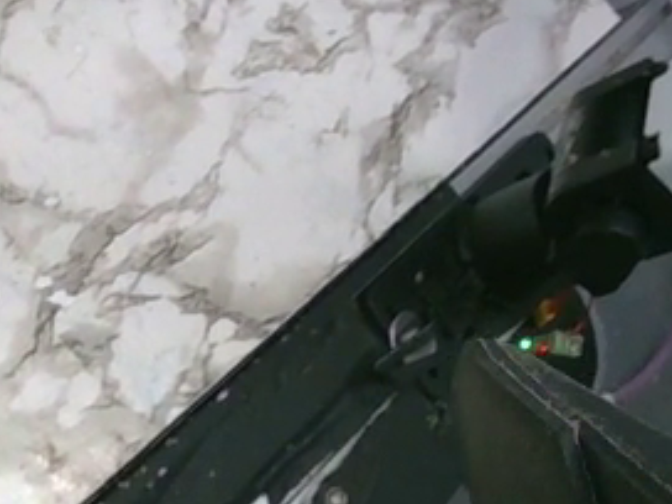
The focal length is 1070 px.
[INFO] the point at <127, 30> depth value: 0.520 meters.
[INFO] the point at <500, 399>/the point at <421, 243> closer to camera: The point at <500, 399>.
[INFO] depth reading for the point at <403, 413>: 0.554 meters.
[INFO] the point at <216, 191> vs the point at <569, 55> closest: The point at <216, 191>.
[INFO] the point at <413, 364> range from camera: 0.564 meters.
[INFO] d(the point at <500, 399>, the point at <569, 55>): 0.638 meters.
